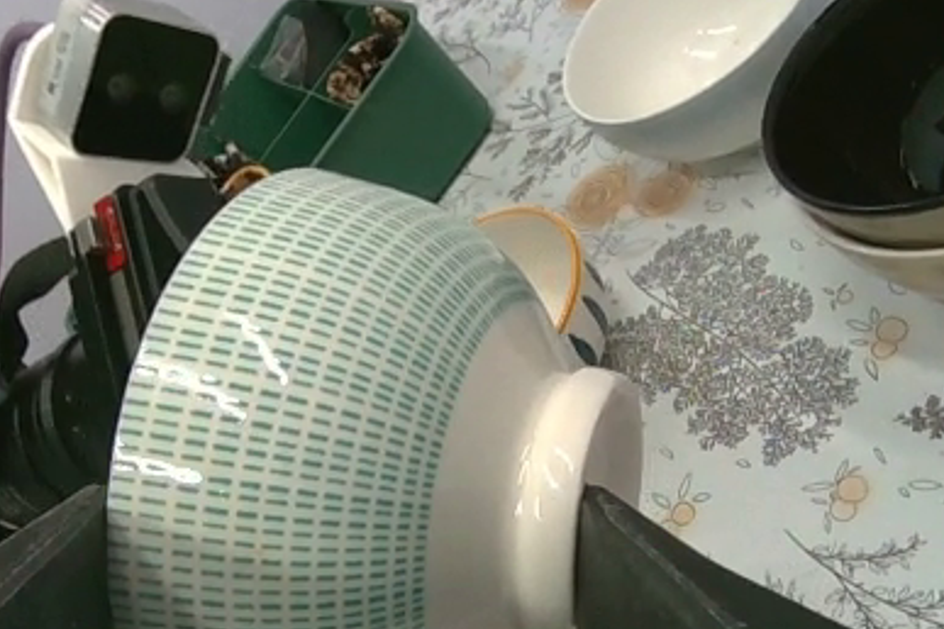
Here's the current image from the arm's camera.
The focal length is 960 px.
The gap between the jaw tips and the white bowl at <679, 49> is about 37.0cm.
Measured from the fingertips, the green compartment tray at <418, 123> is 43.8cm away.
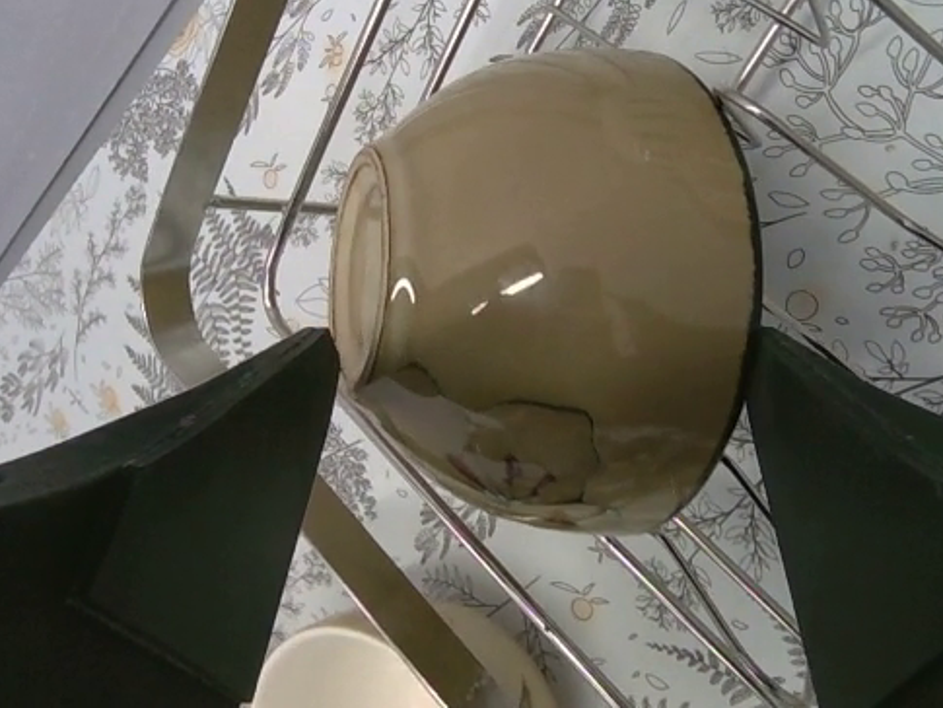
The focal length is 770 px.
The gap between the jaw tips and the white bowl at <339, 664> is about 19.1cm.
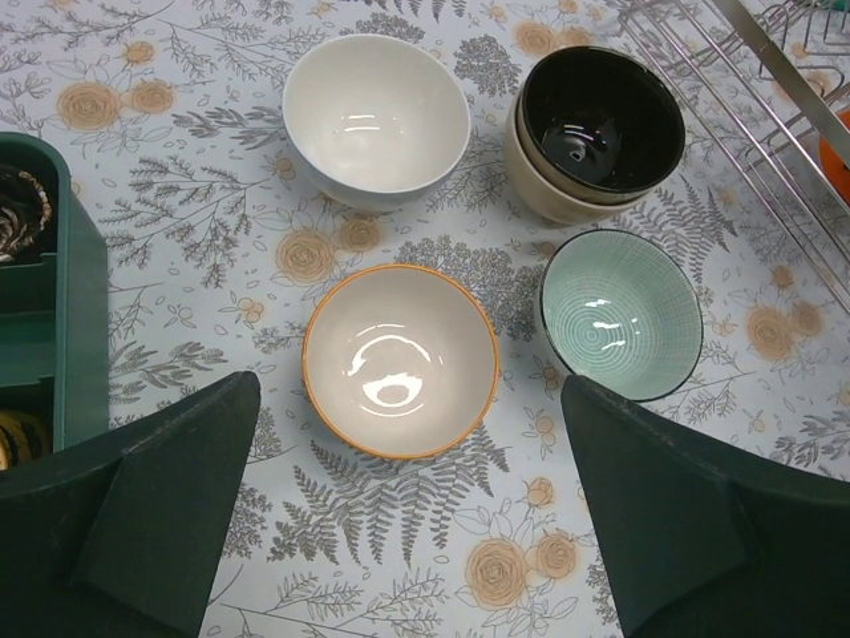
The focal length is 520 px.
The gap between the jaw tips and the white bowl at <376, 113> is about 27.0cm.
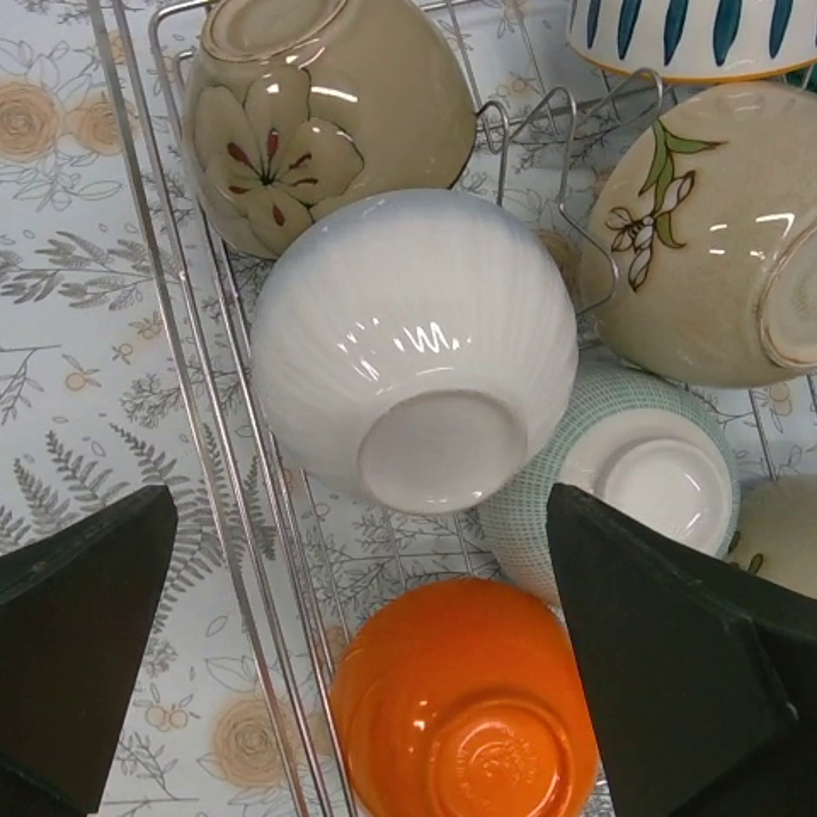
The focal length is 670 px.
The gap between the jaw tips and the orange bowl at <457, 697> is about 12.8cm.
